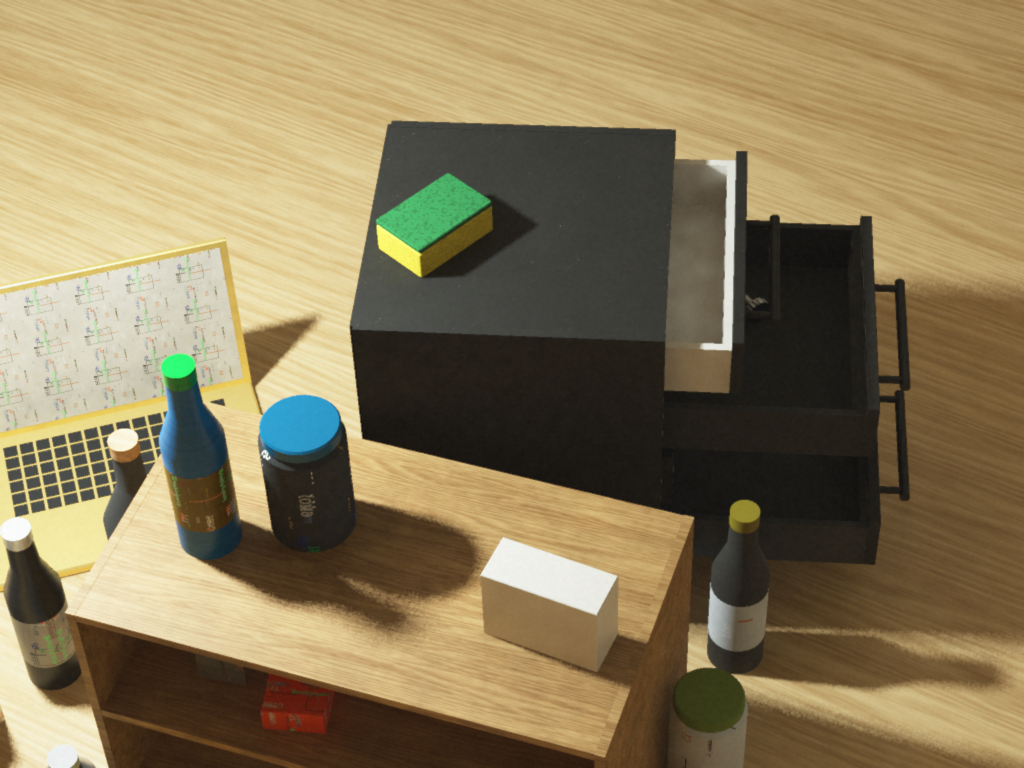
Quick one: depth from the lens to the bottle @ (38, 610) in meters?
2.28 m
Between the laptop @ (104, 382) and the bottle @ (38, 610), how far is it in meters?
0.41 m
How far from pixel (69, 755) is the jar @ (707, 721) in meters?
0.62 m
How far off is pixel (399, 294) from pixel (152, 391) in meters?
0.58 m
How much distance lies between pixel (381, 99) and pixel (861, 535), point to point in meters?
1.07 m
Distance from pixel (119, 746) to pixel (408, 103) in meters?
1.14 m
